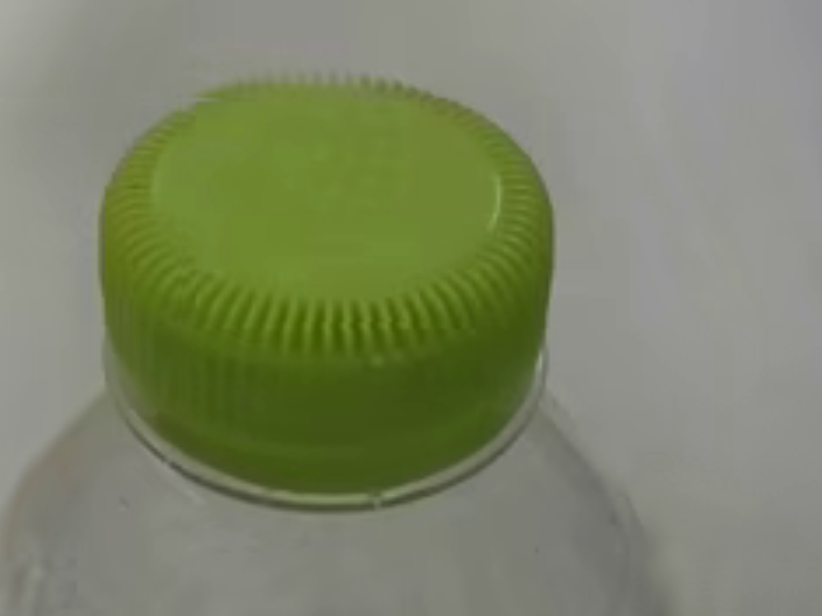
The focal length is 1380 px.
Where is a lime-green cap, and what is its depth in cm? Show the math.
Position in the image: (327, 278)
Edge pixels: (103, 290), (550, 290)
Size in pixels = 550 - 103 = 447 px
Real size: about 2.9 cm
Depth = focal length * real size / size in pixels = 1380 * 2.9 / 447 = 9.0 cm
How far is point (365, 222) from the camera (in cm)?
8.7
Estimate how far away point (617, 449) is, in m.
0.35
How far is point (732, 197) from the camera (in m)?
0.43
